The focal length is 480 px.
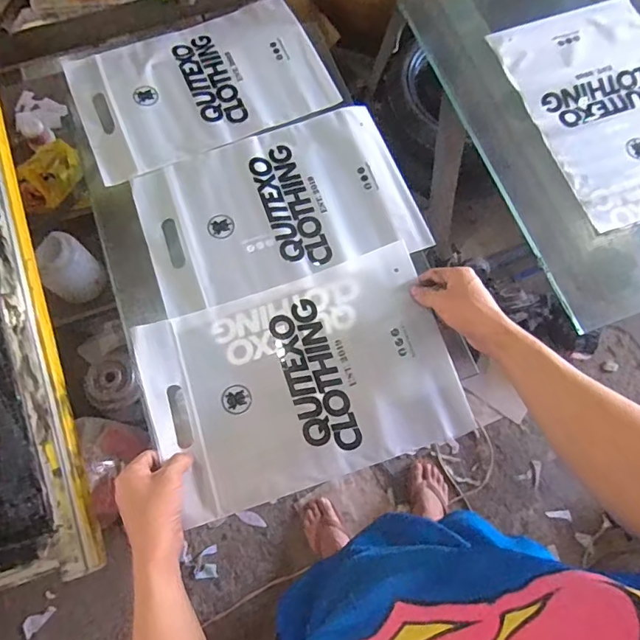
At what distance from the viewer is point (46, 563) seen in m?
0.530

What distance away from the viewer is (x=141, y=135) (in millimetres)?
700

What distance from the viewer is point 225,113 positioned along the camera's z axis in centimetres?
71.5

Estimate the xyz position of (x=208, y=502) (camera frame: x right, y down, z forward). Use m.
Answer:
(-0.126, 0.206, 0.544)

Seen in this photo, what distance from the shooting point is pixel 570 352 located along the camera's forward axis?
141.1 cm

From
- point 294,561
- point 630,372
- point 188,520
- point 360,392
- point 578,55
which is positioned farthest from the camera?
point 630,372

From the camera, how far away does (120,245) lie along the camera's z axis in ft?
2.123

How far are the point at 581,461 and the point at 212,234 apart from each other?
50.8cm

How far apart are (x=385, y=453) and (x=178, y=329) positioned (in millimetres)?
299

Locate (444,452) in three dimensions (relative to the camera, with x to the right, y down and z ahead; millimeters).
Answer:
(366, 390, 1421)

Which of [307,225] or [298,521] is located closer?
[307,225]

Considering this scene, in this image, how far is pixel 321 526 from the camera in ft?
4.326

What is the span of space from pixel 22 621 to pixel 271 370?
1.219m

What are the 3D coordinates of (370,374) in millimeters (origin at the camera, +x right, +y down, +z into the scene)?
(63, 68, 600)

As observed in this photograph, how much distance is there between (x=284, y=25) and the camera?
75.7 cm

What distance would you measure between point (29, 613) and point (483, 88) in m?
1.618

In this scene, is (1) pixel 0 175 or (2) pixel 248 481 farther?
(1) pixel 0 175

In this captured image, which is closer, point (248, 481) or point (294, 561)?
point (248, 481)

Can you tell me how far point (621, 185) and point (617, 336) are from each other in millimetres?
979

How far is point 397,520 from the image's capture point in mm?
644

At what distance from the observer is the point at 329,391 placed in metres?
0.601

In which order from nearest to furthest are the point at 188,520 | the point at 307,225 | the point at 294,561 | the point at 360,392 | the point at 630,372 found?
the point at 188,520, the point at 360,392, the point at 307,225, the point at 294,561, the point at 630,372

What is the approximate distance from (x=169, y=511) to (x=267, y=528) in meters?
0.966
